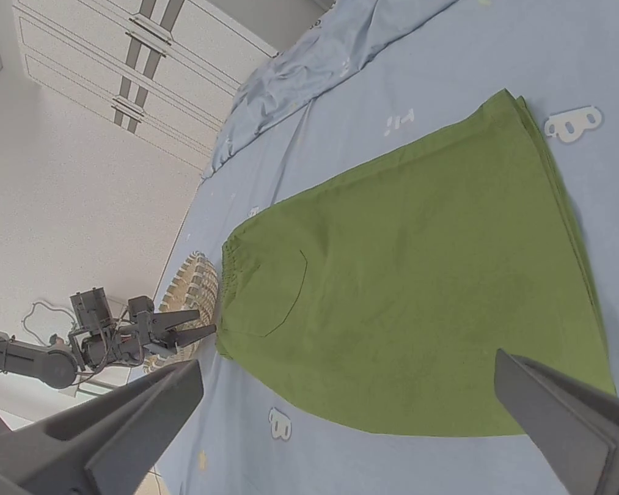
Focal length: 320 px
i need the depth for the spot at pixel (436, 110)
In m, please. around 0.337 meters
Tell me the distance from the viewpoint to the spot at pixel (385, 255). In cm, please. around 29.7 centimeters
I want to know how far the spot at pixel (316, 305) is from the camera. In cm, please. around 33.4 centimeters
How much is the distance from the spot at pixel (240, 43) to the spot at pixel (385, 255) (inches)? around 53.3 inches
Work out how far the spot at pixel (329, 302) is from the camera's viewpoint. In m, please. around 0.321 meters
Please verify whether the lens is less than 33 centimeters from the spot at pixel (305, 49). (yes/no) no
